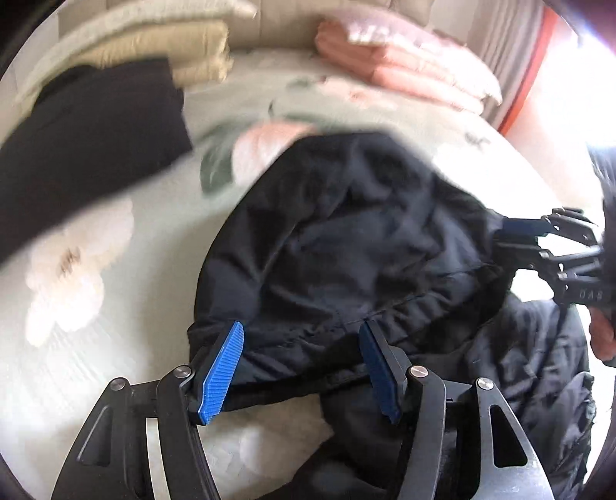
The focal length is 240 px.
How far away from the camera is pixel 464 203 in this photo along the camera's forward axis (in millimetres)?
167

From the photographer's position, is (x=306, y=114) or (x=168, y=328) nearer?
(x=168, y=328)

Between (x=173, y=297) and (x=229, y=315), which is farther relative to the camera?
(x=173, y=297)

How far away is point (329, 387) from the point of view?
125mm

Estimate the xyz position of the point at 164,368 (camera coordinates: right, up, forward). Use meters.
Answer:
(-0.094, -0.072, 0.130)

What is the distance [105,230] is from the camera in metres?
0.184

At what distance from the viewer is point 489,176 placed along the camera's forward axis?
1.134 feet

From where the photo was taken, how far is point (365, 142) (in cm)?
17.3

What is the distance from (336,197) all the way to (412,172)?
0.248ft

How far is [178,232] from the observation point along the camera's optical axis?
19.1cm

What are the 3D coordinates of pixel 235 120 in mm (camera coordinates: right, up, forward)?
(-108, 225, 316)

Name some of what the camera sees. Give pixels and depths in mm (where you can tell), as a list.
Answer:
- folded black garment (85, 142)
- flowered bedspread (116, 308): 146 mm
- black hooded jacket (354, 246): 151 mm

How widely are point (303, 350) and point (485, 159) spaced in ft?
1.911

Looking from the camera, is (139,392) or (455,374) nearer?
(139,392)

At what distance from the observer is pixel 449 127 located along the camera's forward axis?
18.00 inches

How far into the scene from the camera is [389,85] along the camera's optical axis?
0.528 meters

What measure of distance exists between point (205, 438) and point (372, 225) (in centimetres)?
18.1

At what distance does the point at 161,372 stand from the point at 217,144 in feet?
0.899
